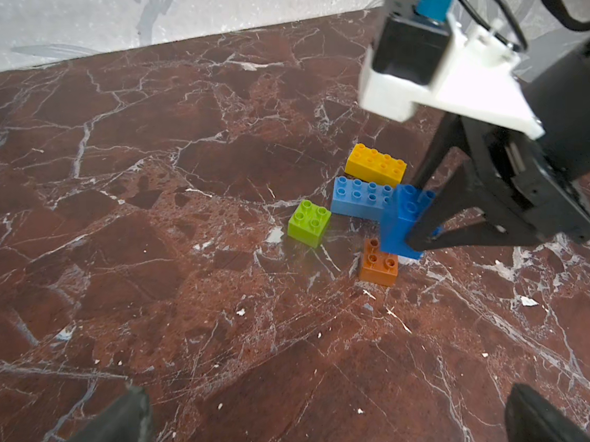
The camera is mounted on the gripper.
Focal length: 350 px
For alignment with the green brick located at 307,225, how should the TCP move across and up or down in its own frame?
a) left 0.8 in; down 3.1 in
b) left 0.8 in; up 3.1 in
a
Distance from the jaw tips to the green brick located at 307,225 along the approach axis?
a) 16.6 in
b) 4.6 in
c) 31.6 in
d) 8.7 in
d
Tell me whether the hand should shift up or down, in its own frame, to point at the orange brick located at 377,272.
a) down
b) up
a
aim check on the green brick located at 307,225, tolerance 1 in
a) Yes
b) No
b
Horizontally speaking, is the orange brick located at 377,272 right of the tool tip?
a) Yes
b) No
a
